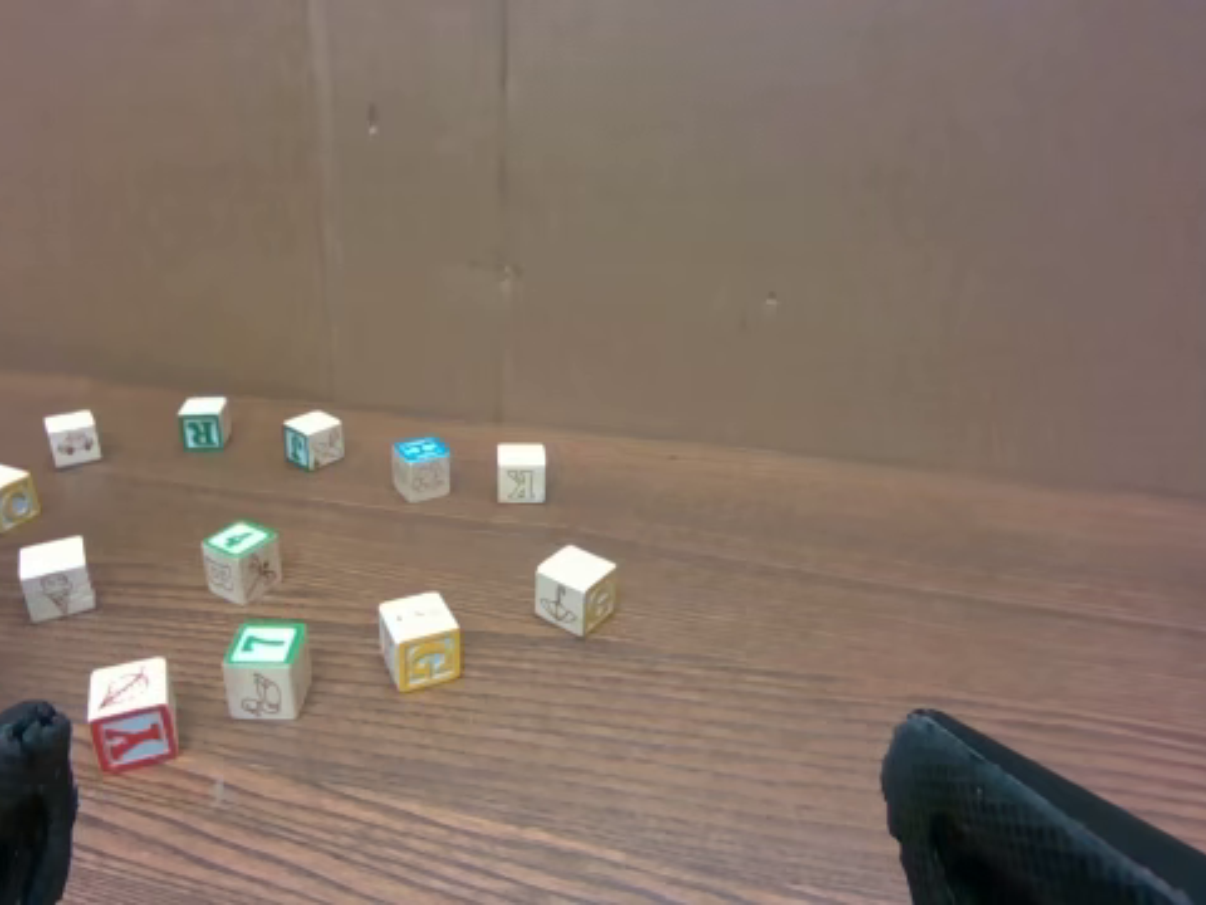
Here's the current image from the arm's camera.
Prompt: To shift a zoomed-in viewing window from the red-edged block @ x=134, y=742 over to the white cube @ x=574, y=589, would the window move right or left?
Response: right

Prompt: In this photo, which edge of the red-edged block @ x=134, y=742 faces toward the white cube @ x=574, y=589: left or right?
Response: right

